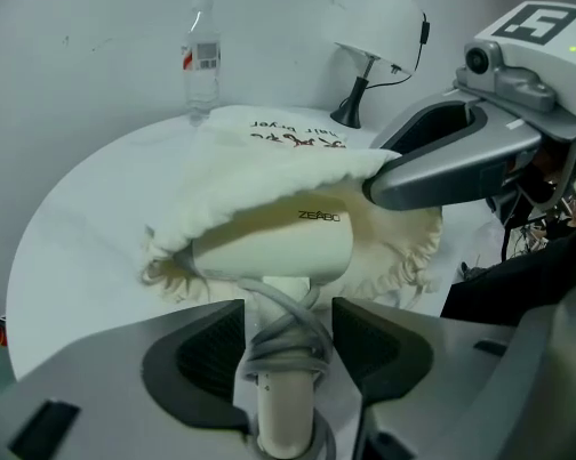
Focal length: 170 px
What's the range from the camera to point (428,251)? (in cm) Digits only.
10.7
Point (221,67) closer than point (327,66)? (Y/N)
Y
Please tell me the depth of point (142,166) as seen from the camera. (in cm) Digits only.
19.7
